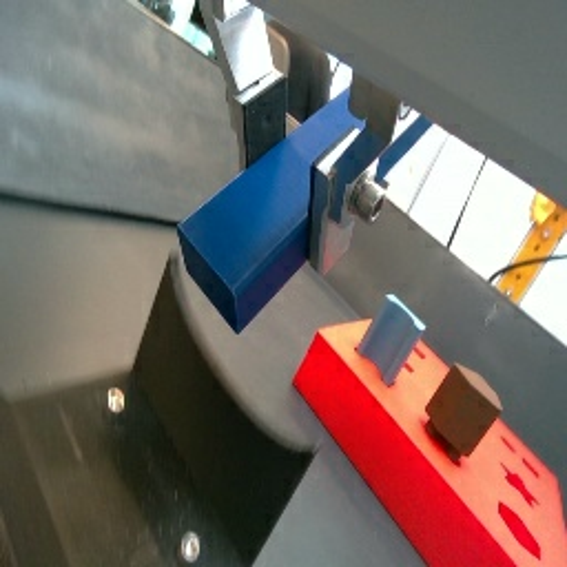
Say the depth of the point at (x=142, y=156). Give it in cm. 40.0 cm
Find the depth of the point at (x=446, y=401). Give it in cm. 28.1 cm
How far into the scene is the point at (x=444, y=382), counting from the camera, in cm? 28.7 cm
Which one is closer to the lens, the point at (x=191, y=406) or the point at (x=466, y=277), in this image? The point at (x=191, y=406)
